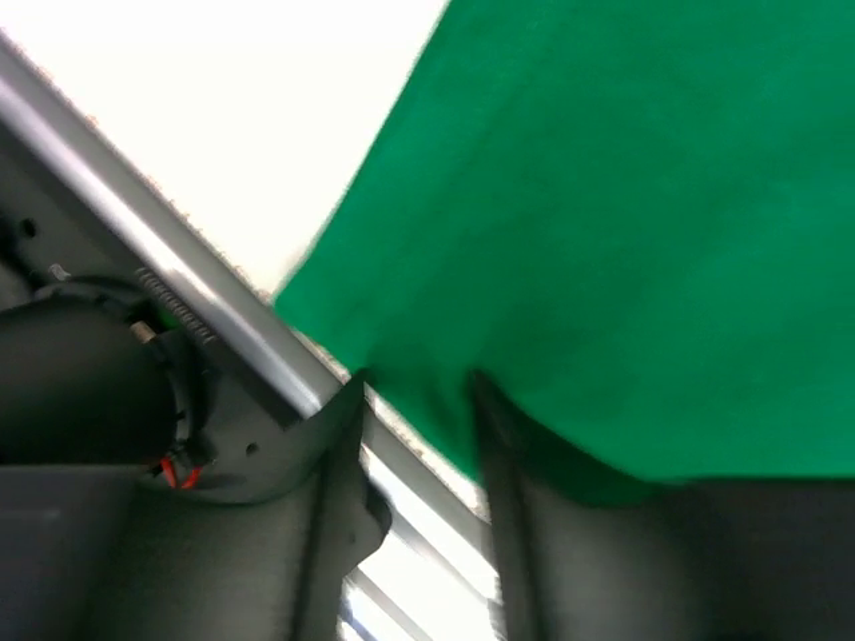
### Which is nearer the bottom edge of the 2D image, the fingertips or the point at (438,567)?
The point at (438,567)

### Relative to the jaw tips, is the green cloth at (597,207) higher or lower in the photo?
Higher

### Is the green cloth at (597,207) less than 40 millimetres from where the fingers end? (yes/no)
No

